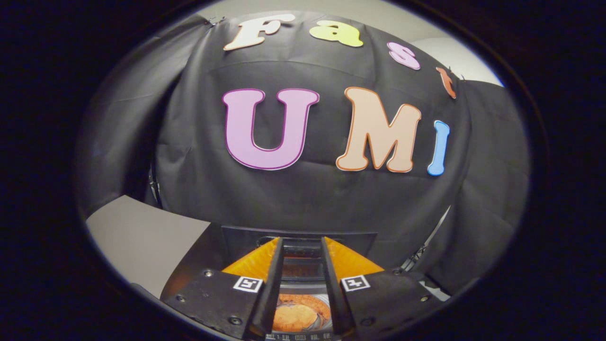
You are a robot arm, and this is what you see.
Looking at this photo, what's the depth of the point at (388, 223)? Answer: about 0.534 meters
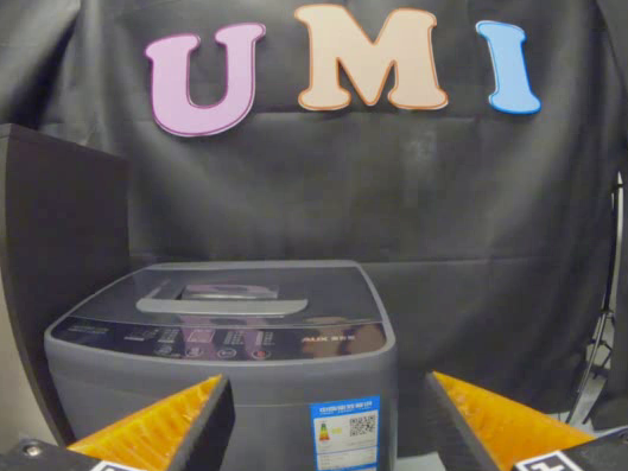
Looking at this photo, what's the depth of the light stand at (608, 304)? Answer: about 0.779 meters
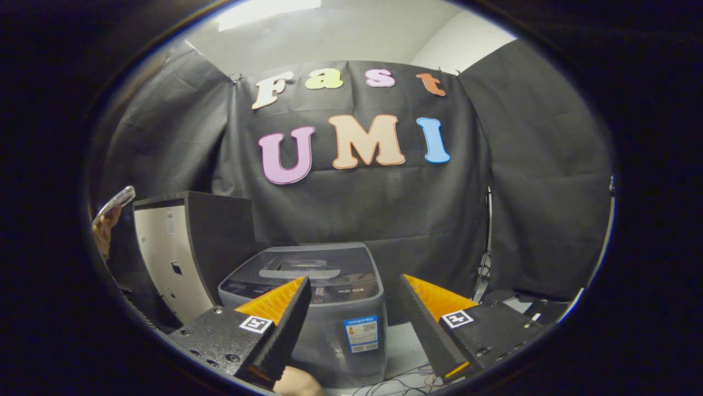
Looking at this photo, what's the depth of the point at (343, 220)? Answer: about 0.663 meters
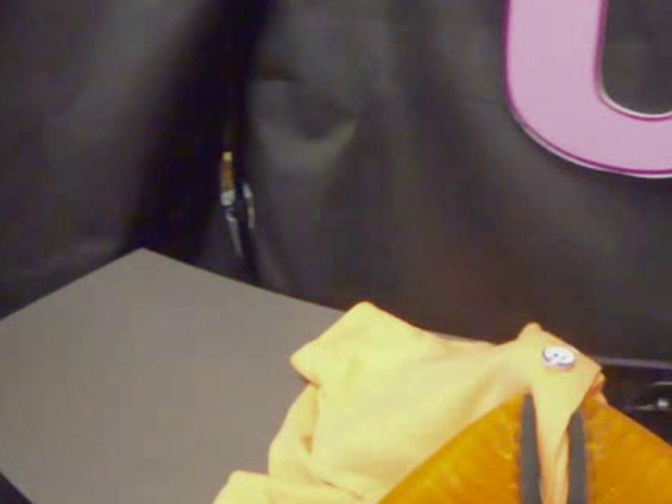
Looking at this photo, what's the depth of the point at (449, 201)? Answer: about 0.424 meters
